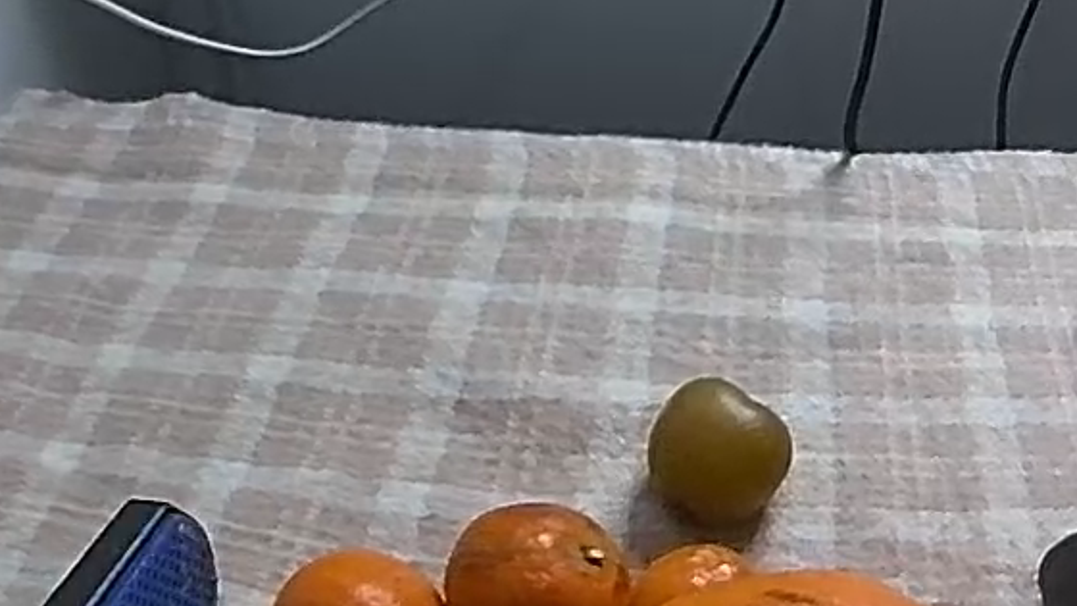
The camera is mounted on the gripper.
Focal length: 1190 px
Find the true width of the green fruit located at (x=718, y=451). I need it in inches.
Around 1.2 inches.

